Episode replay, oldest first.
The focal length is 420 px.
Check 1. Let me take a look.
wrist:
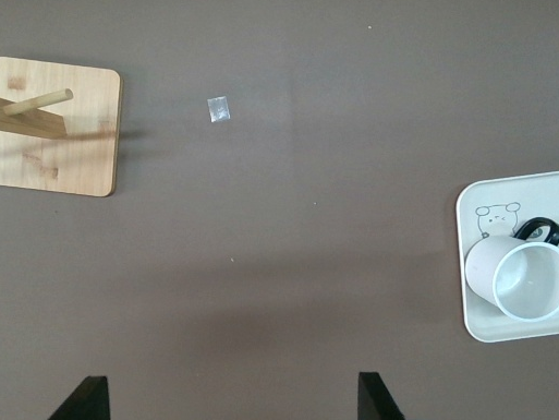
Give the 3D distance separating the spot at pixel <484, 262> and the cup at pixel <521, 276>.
roughly 8 cm

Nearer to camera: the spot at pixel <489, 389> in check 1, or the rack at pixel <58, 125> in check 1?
the rack at pixel <58, 125> in check 1

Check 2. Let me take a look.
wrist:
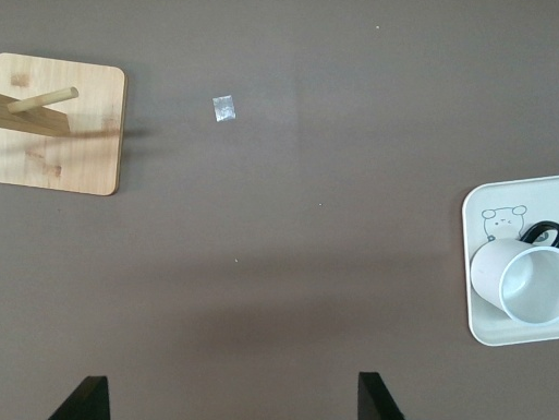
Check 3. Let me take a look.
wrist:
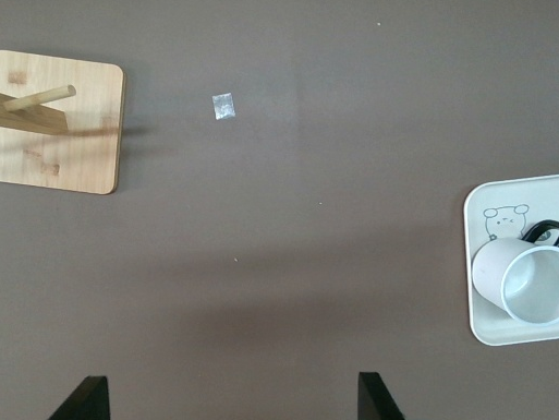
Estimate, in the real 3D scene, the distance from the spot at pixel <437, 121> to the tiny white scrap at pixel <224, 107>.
roughly 27 cm

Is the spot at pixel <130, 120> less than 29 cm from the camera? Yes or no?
no

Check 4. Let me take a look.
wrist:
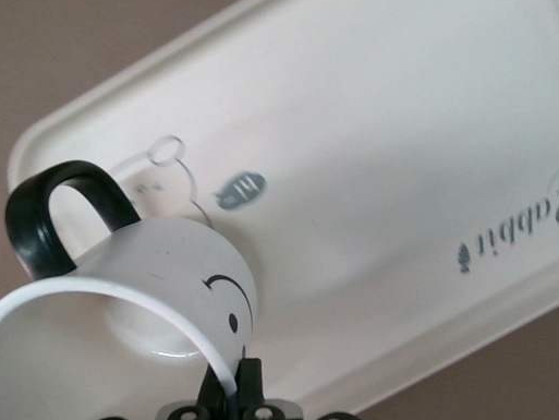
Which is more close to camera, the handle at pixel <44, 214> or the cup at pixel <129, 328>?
the handle

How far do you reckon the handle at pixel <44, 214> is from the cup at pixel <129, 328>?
roughly 10 cm

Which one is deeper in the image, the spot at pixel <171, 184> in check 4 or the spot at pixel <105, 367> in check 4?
the spot at pixel <171, 184> in check 4

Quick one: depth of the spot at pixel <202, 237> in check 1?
roughly 55 cm

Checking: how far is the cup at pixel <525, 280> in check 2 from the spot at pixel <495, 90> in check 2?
roughly 25 cm

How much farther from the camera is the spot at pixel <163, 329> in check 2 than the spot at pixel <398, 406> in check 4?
30 cm

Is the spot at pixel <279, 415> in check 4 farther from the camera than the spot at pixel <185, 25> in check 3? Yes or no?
no

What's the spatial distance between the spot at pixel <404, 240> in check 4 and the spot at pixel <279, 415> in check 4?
roughly 14 cm

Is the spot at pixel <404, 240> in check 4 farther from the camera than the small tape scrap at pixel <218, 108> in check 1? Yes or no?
no

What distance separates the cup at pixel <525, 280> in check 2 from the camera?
roughly 56 cm

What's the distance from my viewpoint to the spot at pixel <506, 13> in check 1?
roughly 55 cm

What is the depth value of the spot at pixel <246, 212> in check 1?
roughly 55 cm

